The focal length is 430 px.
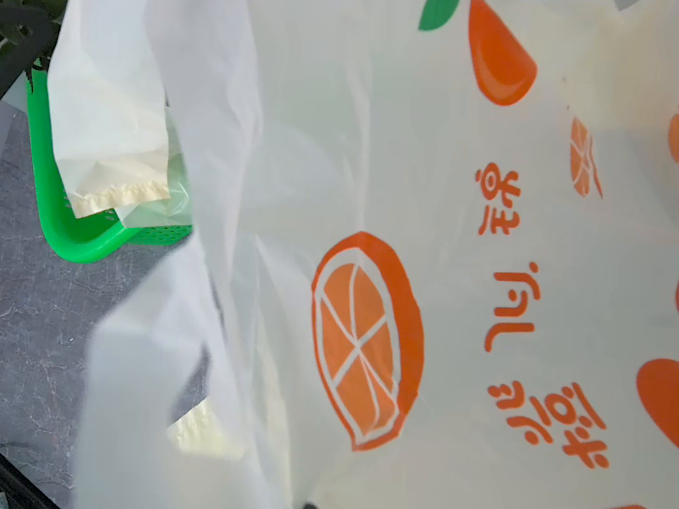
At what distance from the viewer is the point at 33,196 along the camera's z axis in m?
0.517

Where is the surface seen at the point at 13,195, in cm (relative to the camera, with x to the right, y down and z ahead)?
(-43.8, -7.4, 53.7)

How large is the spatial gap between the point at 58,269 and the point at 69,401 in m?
0.145

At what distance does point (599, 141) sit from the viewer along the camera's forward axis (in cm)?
24.4

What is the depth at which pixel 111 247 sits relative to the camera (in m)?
0.311

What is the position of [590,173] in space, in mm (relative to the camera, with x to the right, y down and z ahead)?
(123, -37, 233)

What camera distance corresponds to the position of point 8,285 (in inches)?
19.77

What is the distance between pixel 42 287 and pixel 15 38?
1.012 ft

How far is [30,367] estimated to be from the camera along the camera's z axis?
1.487 feet

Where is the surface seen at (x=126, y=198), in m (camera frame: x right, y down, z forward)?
(-0.098, -0.024, 0.190)

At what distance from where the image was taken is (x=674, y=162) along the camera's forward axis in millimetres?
253

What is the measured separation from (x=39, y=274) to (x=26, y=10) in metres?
0.327

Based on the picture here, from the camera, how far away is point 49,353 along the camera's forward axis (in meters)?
0.446

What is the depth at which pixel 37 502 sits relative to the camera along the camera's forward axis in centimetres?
40.4

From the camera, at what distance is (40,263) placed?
1.587 feet
